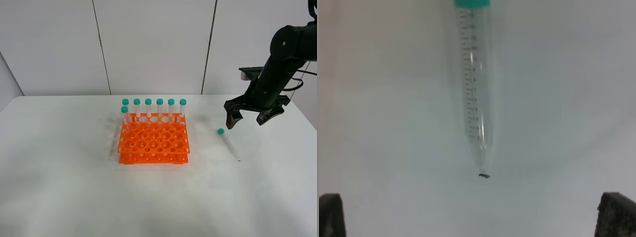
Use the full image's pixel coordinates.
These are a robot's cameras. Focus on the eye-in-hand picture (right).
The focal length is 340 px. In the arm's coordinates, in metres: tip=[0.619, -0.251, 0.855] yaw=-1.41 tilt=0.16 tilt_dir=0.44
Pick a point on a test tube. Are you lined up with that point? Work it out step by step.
Test tube: at (475, 77)
Where the gripper would land: (470, 130)
Error right in the image ≈ 0.003 m
Error up in the image ≈ 0.037 m
Image right, in the arm's axes = (cos(yaw), sin(yaw)) = (cos(-1.41), sin(-1.41)) = (0.160, -0.987)
Image up, in the arm's axes = (-sin(yaw), cos(yaw)) = (0.987, 0.160)
Move = error right × image right + error up × image up = 0.003 × (0.160, -0.987) + 0.037 × (0.987, 0.160) = (0.037, 0.003) m
Target = tip + move = (0.619, -0.251) + (0.037, 0.003) = (0.656, -0.248) m
Distance to move = √(0.037² + 0.003²) = 0.037 m
Lined up (within 0.02 m)? 0.037 ≥ 0.02, so no
